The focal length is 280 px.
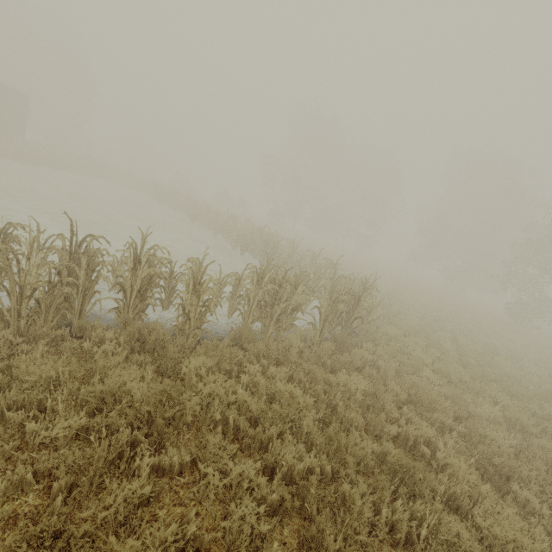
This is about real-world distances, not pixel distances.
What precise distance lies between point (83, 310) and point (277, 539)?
15.1 feet

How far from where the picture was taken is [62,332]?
448 cm

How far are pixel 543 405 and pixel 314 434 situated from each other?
297 inches

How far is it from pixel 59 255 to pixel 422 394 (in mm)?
7560

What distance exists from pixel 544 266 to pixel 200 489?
25.4 m

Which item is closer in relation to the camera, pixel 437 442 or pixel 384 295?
pixel 437 442

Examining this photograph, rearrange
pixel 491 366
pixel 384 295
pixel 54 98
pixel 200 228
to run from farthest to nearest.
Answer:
pixel 54 98 > pixel 200 228 > pixel 384 295 > pixel 491 366

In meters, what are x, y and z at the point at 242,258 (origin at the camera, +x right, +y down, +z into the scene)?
(-1.94, -1.03, 16.14)

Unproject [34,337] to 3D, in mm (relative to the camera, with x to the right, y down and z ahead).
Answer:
(-3695, 945, 4230)

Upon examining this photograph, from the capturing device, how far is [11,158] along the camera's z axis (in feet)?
77.1

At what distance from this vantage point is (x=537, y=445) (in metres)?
5.68

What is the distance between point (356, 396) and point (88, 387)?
4208mm

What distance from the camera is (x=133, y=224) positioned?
16156mm

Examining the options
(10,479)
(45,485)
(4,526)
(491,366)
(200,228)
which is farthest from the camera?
(200,228)

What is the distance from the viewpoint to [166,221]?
2012 centimetres

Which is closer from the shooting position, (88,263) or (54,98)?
(88,263)

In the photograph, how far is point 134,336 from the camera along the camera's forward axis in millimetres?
4867

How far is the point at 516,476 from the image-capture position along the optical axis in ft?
14.3

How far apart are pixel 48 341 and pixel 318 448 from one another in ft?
14.7

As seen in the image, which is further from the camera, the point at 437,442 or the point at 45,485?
the point at 437,442

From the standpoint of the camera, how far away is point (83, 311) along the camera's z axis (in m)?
4.99
